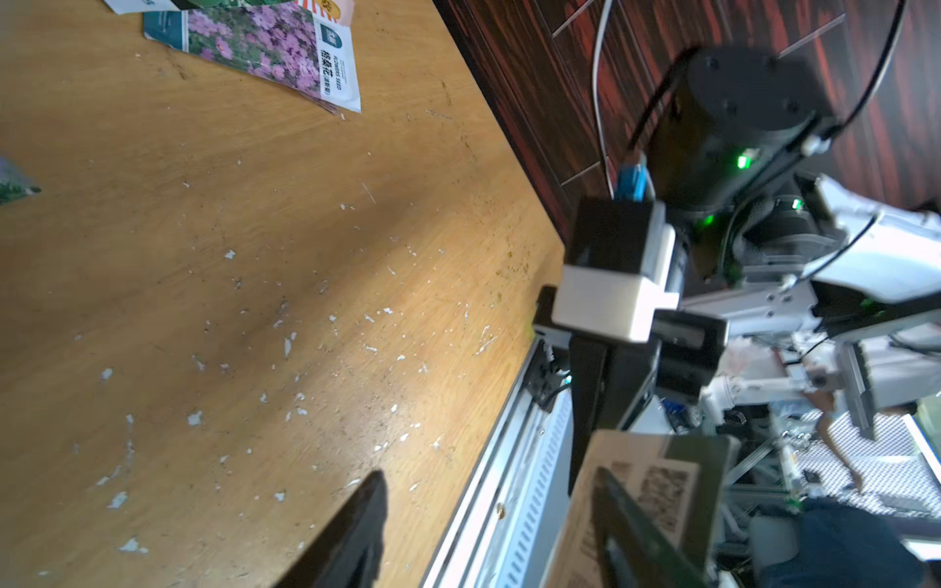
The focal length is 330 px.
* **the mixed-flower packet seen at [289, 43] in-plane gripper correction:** left 202 mm, up 155 mm
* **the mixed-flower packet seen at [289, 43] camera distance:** 344 mm
